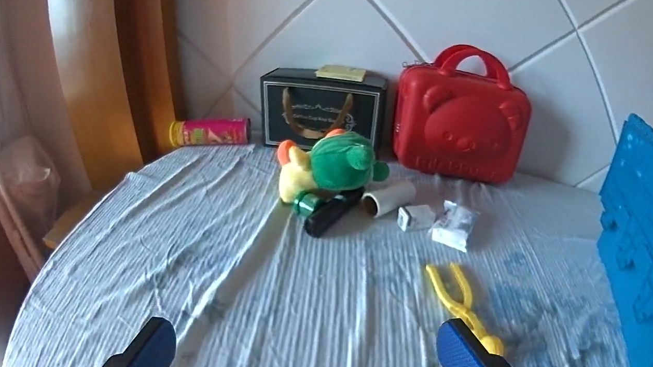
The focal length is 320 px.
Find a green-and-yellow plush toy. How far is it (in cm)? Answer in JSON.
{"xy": [340, 161], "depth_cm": 49.3}
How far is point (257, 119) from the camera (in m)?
0.863
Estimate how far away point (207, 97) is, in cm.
84.2
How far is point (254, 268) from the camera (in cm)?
47.0
